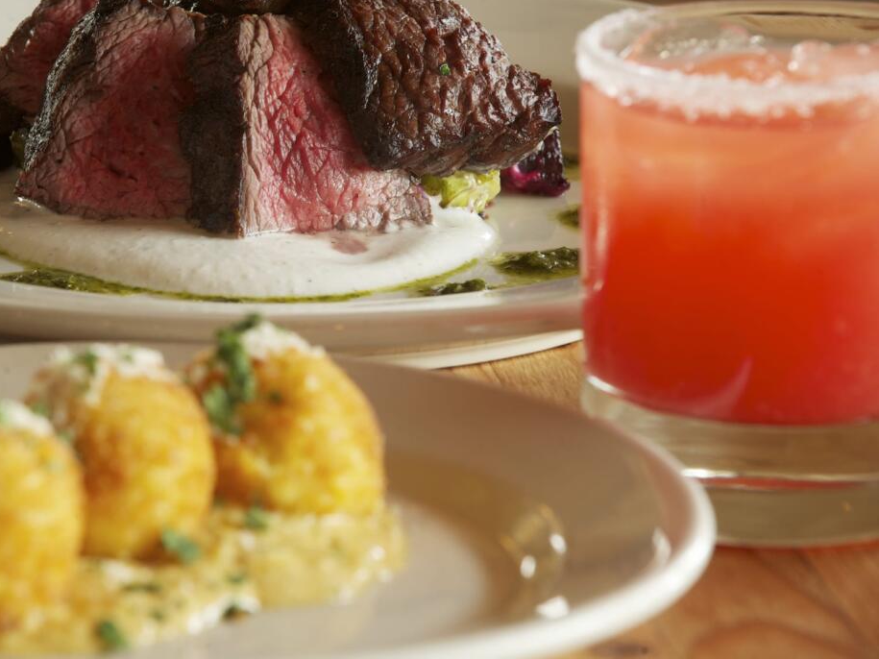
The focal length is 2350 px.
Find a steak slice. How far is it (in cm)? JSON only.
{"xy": [422, 75], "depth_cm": 63.7}
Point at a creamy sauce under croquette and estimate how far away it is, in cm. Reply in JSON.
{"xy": [201, 581], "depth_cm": 39.0}
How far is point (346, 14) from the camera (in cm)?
63.7
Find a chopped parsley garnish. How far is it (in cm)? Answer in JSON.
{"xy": [232, 378], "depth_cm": 40.9}
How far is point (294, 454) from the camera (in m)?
0.404
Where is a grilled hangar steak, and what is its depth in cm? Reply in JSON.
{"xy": [258, 98], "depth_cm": 63.4}
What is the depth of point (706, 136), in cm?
43.1
